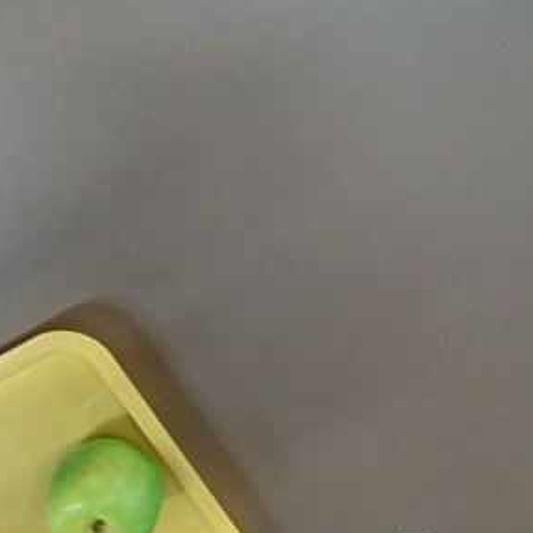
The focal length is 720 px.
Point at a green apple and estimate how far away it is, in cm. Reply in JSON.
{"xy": [108, 487], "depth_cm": 48.2}
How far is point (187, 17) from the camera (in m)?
0.418
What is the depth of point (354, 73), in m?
0.429
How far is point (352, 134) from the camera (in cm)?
44.3
